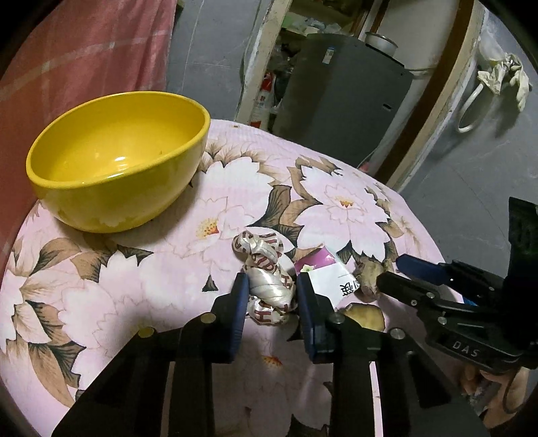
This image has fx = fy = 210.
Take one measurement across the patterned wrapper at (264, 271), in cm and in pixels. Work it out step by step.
Physical size: about 5.6 cm
Edge pixels: (256, 234), (276, 323)
Apparent size = sqrt((276 - 256)^2 + (323 - 234)^2) = 91 px
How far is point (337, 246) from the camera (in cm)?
16.0
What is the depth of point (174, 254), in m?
0.124
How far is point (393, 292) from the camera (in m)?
0.132
